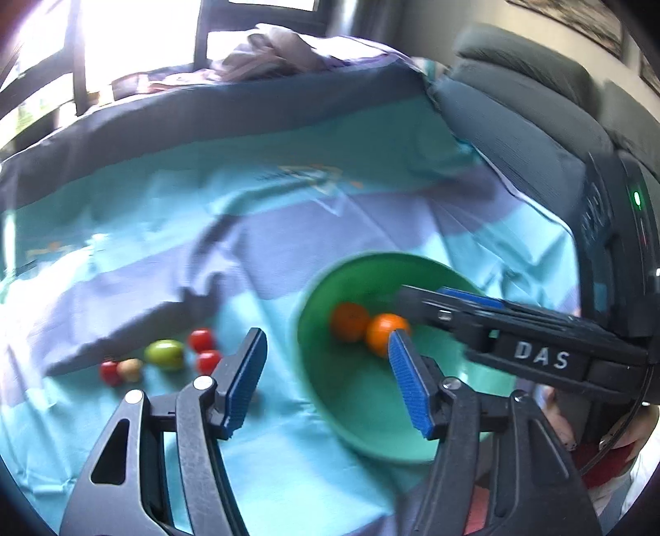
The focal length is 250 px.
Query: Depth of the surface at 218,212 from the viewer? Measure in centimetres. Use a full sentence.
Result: The distance between the lens and the surface at 218,212 is 34.4 centimetres.
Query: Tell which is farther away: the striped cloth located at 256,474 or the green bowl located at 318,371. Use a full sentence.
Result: Seen from the camera, of the striped cloth located at 256,474 and the green bowl located at 318,371 the further one is the green bowl.
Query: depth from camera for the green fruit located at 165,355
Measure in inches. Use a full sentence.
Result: The distance between the lens and the green fruit located at 165,355 is 7.6 inches.
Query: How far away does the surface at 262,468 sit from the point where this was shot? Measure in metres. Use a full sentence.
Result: From where the picture was taken, the surface at 262,468 is about 0.162 metres away.
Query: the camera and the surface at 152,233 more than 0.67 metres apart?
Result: no
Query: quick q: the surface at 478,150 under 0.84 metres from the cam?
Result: yes
